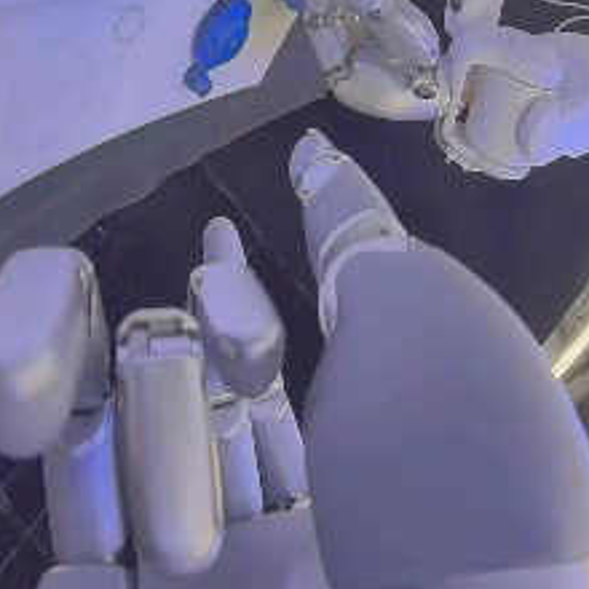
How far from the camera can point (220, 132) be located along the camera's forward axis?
0.461 meters

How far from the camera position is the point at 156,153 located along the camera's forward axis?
0.355m

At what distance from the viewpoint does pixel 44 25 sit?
13.8 cm

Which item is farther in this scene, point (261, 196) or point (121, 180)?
point (261, 196)

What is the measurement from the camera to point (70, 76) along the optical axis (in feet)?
0.589

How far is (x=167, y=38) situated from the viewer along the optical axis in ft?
0.765

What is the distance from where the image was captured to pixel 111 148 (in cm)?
28.0

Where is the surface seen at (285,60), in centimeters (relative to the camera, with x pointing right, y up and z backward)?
(-1.6, 25.8, -45.8)

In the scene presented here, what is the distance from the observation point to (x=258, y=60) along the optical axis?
39.2cm

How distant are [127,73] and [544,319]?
131.5 cm

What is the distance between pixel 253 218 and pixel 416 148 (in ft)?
1.558

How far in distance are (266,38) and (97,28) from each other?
0.777ft

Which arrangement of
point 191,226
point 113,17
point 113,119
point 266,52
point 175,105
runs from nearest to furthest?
point 113,17 → point 113,119 → point 175,105 → point 266,52 → point 191,226

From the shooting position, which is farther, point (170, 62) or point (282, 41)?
point (282, 41)

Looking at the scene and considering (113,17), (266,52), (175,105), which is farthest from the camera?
(266,52)

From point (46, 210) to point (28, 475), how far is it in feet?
1.777

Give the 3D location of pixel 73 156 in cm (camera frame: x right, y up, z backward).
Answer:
(-17.0, 8.3, -24.1)

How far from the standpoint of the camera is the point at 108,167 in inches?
11.57

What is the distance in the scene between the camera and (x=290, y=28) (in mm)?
396

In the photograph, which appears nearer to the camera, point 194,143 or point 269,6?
point 269,6

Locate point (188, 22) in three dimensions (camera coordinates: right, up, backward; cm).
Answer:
(-8.3, 16.5, -24.1)

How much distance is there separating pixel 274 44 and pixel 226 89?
77mm

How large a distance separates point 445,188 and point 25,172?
999 mm
